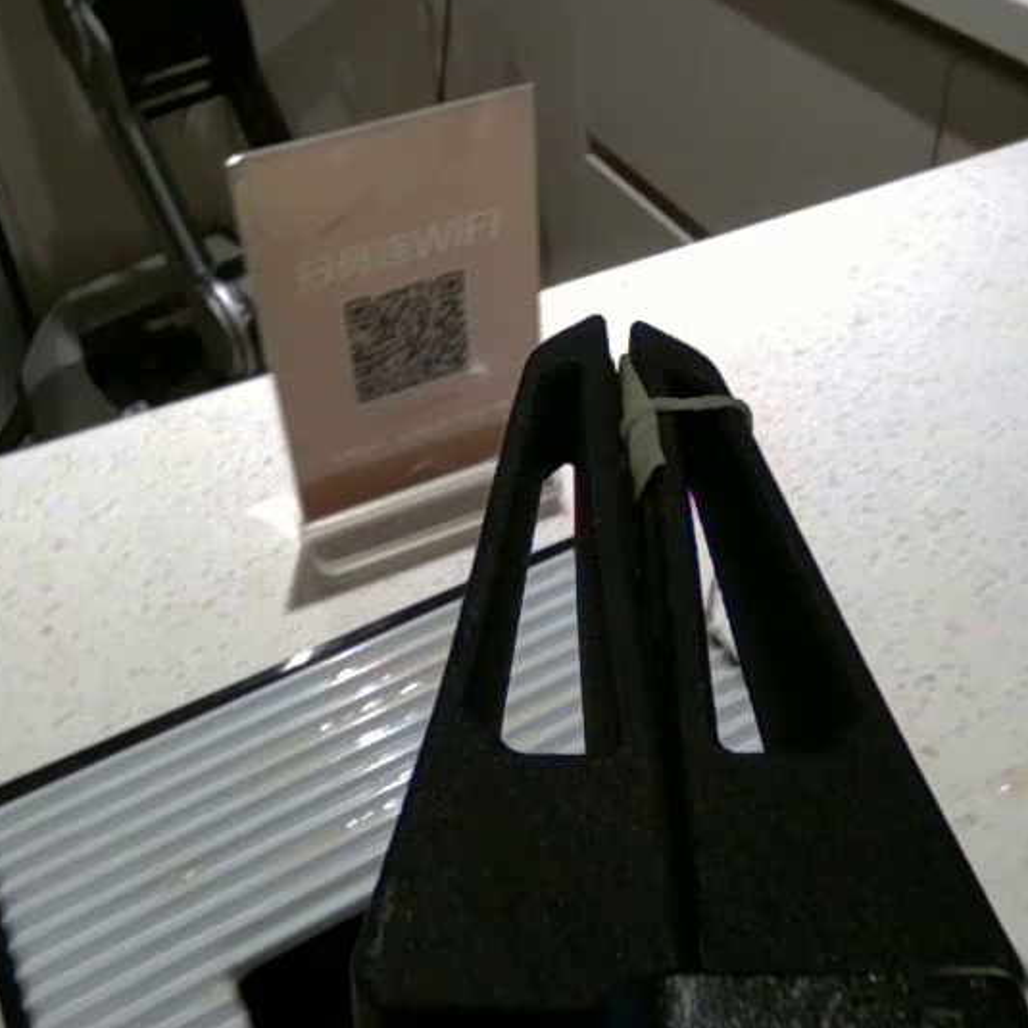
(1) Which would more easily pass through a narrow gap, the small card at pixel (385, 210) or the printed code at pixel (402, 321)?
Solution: the printed code
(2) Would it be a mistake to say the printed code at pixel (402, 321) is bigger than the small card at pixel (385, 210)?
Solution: yes
